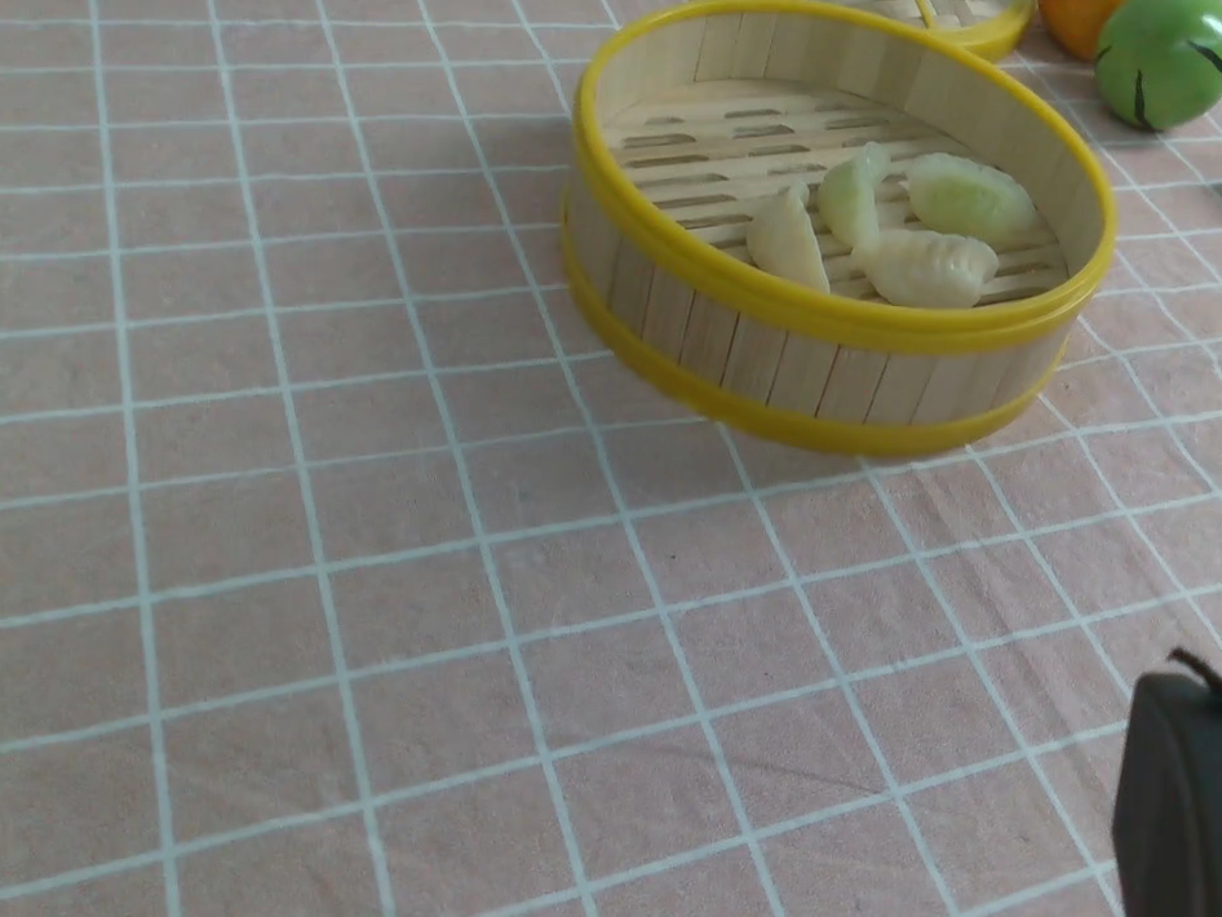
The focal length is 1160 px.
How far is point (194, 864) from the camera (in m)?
0.290
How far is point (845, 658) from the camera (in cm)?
38.2
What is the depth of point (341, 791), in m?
0.311
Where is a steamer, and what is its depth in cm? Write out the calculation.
Pixel: (836, 324)
Edge pixels: (575, 147), (1080, 311)
Apparent size = √((1080 - 575)² + (311 - 147)²) = 531 px
Actual size ≈ 19.3 cm
Distance = focal length · actual size / apparent size = 1160 · 19.3 / 531 = 42.2 cm
